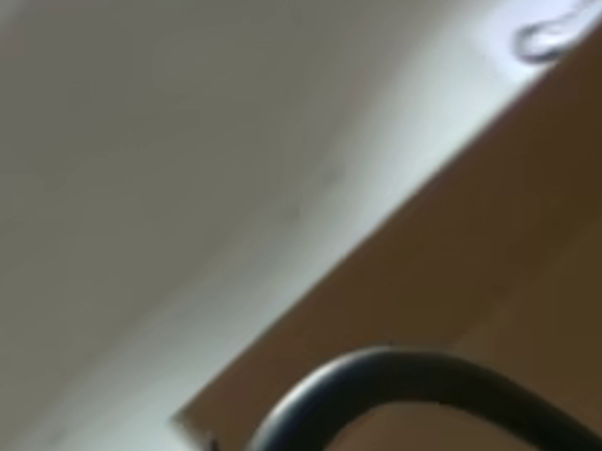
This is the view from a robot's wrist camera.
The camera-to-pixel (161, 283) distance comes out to 8.2 ft.
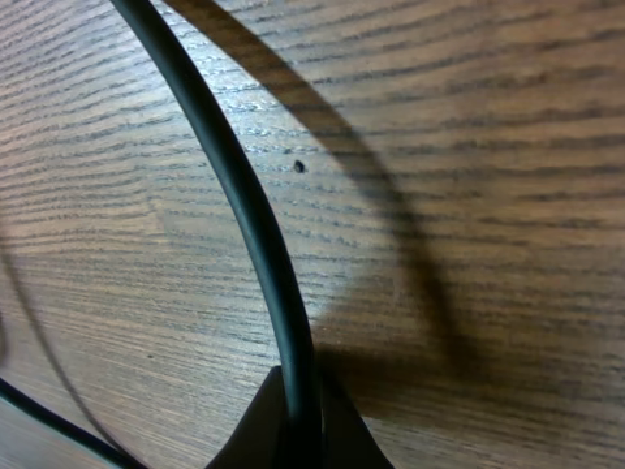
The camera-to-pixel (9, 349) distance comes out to 0.6 ft.
